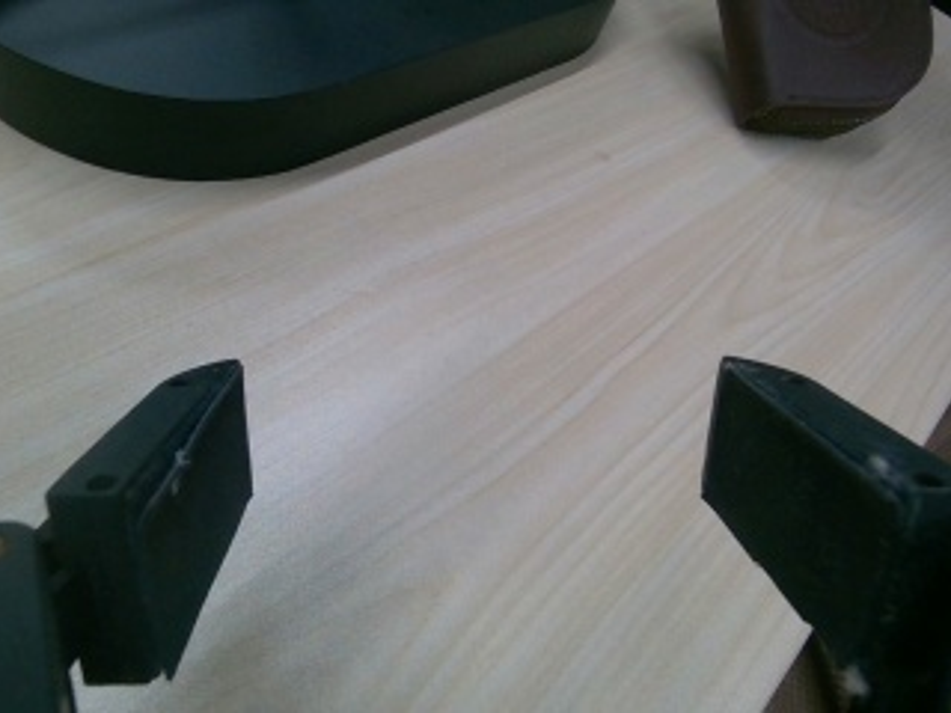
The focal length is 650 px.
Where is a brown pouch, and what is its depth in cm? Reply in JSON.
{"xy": [830, 57], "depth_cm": 28.5}
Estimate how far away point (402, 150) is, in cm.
22.7
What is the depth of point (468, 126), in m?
0.244
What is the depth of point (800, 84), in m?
0.278
